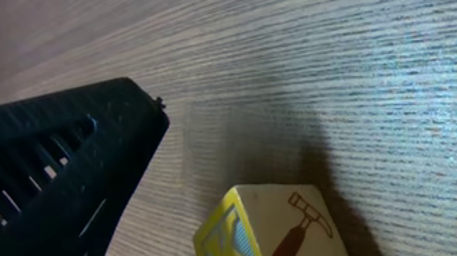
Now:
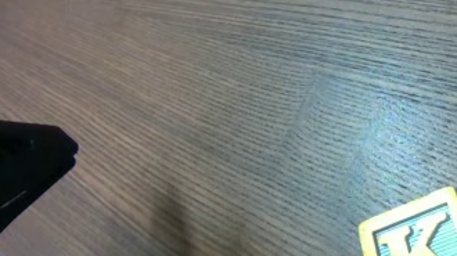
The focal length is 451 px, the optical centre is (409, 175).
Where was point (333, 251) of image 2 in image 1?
out of view
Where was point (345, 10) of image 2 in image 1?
[190, 39]
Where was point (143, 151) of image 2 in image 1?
hidden
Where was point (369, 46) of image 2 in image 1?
[211, 65]
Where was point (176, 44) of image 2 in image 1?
hidden
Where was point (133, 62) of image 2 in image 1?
hidden
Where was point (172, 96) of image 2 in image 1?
hidden
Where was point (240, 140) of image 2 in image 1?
[160, 184]
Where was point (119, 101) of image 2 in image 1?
hidden
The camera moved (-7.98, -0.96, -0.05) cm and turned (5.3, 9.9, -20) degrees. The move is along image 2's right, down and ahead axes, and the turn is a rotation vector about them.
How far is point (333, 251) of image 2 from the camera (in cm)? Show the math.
In image 1: out of view, so can't triangulate
Depth by eye ≈ 16.0 cm
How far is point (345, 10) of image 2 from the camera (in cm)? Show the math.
In image 1: (190, 39)
Lens distortion: small
Corrected for the turn = (190, 39) rotated by (-5.3, -9.9, 20) degrees = (154, -12)
Parallax in x = 154 - 345 = -191 px
Pixels from centre = 154 - 409 = -255 px
Depth = (focal length * move right - pixels from centre * move ahead) / parallax = (451 * (-7.98) - (-255) * (-0.05)) / (-191) = (-3598.98 - 12.75) / (-191) = -3611.73 / (-191) = 18.9 cm
